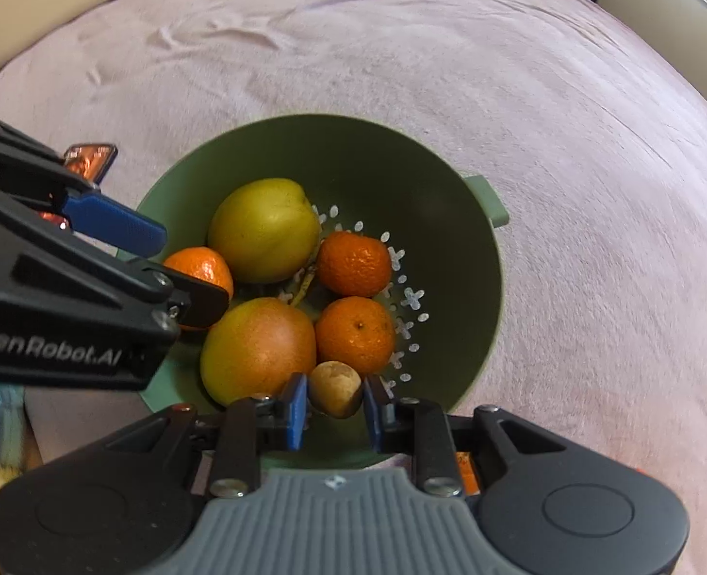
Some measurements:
- What is the distance between the green colander at (366,159) and the point at (264,229), measured point to point?
- 8 centimeters
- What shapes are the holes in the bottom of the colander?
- Small crosses and ovals
- Camera-to-point at (258,344) range?
- 17 centimeters
- How far does point (626,163) lie from the point of view of this shot?
- 35 centimeters
- Which object lies further away from the lens, the point at (91,159) or the small brown round fruit at (334,390)?
- the point at (91,159)
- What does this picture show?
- A robot gripper holds a small round brown object over a green colander of fruit that sits on a pale pinkish fabric surface, with another black robot arm part at the left.
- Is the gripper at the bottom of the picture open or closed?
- It is partly closed, with its jaws gripping a small round object.
